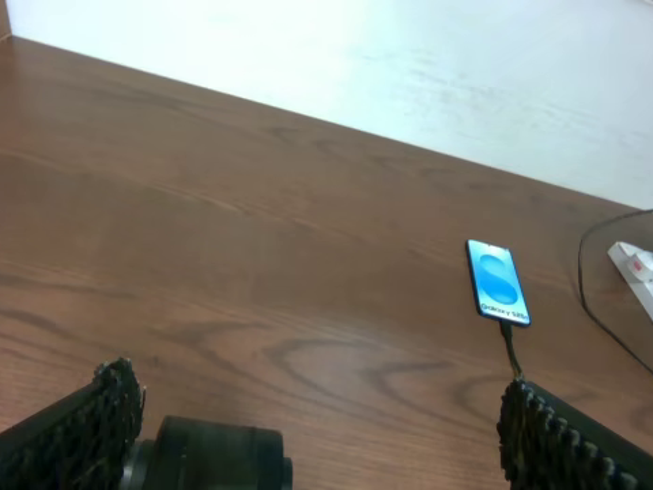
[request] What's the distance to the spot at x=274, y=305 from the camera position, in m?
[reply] Close to 0.512 m.
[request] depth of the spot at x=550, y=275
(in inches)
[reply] The spot at x=550, y=275 sits about 27.6 in away.
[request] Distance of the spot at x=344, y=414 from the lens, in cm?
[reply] I'd estimate 43.5 cm.
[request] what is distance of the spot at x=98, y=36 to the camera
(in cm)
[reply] Close to 80.4 cm.
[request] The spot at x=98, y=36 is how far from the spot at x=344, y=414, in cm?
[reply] Around 79.6 cm.
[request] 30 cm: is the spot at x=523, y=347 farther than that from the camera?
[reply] yes
